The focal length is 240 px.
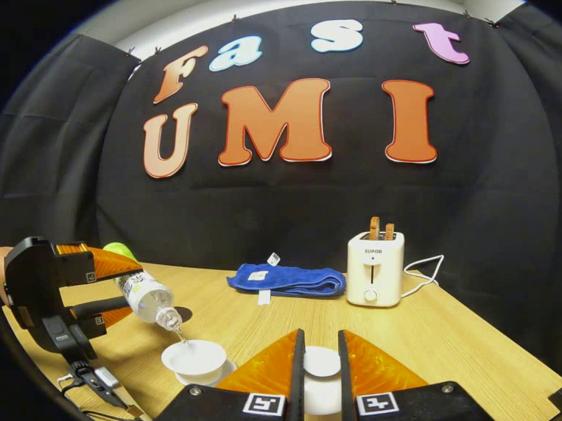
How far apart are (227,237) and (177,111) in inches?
22.72

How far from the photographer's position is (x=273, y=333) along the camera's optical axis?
35.3cm

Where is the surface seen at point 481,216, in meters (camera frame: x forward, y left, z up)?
(0.466, -0.537, -0.004)

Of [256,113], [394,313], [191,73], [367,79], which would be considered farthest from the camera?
[191,73]

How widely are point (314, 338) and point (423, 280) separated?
0.374 metres

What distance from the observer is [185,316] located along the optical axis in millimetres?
418

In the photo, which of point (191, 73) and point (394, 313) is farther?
point (191, 73)

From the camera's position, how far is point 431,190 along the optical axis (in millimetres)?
531

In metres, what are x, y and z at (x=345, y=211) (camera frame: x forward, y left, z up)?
(0.620, -0.176, -0.002)

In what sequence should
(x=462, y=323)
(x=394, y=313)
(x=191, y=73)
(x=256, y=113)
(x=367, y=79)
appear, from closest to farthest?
(x=462, y=323)
(x=394, y=313)
(x=367, y=79)
(x=256, y=113)
(x=191, y=73)

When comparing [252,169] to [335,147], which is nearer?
[335,147]

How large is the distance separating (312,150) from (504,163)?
560mm

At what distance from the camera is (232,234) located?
0.739 metres

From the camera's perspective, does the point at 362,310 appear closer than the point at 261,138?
Yes

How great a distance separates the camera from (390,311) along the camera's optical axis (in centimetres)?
38.4

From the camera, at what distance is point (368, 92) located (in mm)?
558

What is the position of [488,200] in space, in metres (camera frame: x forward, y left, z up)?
(0.452, -0.554, 0.046)

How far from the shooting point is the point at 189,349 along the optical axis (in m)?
0.228

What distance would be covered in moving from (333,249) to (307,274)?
11.6 centimetres

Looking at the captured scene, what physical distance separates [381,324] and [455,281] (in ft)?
1.220

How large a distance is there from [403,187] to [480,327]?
1.438 ft

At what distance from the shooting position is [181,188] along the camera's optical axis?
0.776 meters

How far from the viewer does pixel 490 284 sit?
0.446 metres
